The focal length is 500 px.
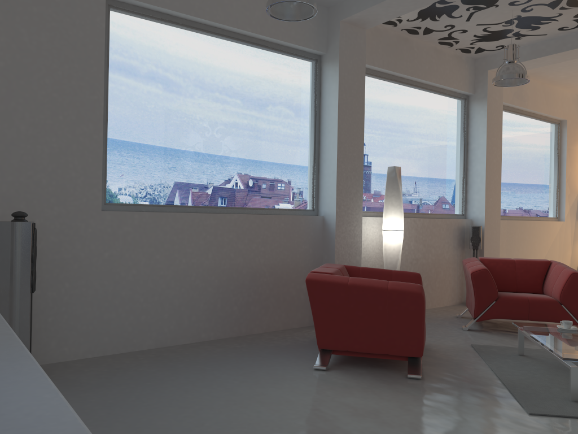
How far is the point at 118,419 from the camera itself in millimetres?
2887

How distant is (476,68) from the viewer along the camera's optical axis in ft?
23.6

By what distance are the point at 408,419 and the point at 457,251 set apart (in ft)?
14.5

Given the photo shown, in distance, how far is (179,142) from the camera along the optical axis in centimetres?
466

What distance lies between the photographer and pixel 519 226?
7.97 metres

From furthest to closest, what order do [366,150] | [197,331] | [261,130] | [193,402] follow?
[366,150]
[261,130]
[197,331]
[193,402]

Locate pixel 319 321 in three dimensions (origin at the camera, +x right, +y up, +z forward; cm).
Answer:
(25, -83, 399)

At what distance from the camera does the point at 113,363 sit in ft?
12.9

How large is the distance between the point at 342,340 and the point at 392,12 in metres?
3.36

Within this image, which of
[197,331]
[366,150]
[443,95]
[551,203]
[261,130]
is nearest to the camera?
[197,331]

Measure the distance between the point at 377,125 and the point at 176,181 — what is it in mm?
2785

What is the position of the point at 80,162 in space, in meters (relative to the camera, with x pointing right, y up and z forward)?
(-1.68, 0.44, 4.03)

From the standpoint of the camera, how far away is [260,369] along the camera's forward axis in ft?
12.7

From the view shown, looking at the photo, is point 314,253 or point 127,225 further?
point 314,253

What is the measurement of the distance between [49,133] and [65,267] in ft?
3.44

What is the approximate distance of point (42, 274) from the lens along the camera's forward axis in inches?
152

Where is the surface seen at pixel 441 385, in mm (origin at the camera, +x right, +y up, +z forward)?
(1094, -1207, 3585)

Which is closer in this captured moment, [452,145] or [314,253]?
[314,253]

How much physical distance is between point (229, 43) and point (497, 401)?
3.90 m

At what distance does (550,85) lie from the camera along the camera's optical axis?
333 inches

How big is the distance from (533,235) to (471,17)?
13.5 feet

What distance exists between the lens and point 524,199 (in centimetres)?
830

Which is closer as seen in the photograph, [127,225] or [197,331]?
[127,225]
